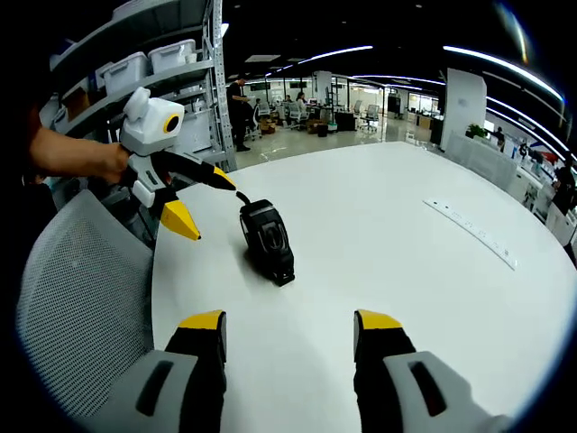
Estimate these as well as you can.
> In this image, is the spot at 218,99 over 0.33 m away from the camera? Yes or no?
yes
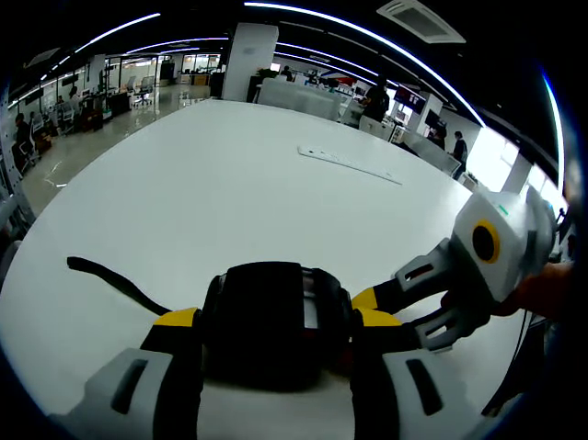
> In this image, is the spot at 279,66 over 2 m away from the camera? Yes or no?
yes
